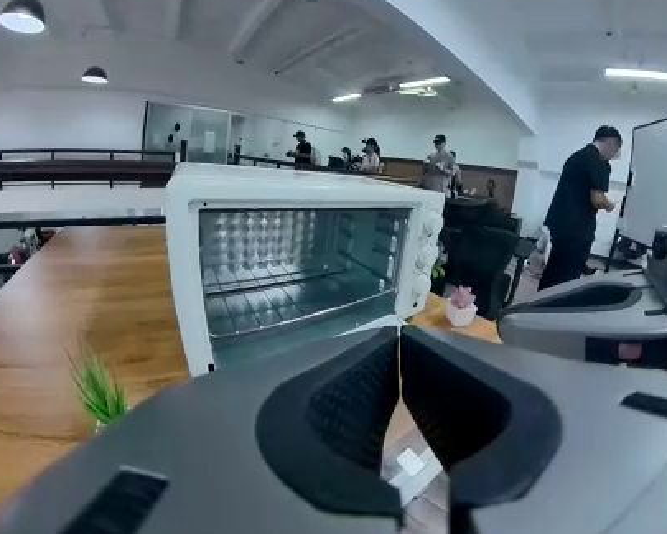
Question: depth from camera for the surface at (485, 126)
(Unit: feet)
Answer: ~12.2 feet.

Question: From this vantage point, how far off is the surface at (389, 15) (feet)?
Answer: ~3.6 feet.

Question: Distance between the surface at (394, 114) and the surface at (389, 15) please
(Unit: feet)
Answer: ~14.3 feet.

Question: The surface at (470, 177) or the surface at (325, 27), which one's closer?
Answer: The surface at (325, 27).

